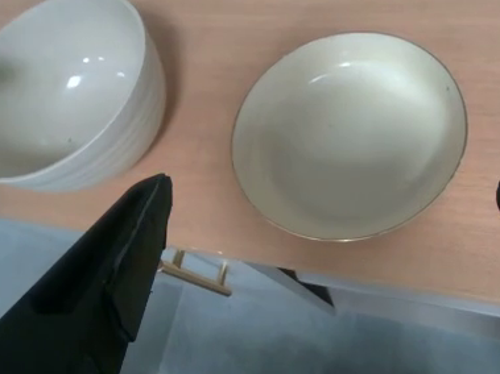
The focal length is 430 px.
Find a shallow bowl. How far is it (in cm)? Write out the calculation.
Location: (346, 132)
Opposite edges: (232, 137), (466, 137)
Size in pixels = 466 − 232 = 234 px
Real size ≈ 16.1 cm
Depth = focal length × real size / size in pixels = 430 × 16.1 / 234 = 29.6 cm
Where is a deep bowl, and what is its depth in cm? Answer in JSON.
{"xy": [52, 86], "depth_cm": 36.1}
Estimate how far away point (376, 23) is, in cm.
35.3
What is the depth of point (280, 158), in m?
0.314
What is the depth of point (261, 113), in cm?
33.4
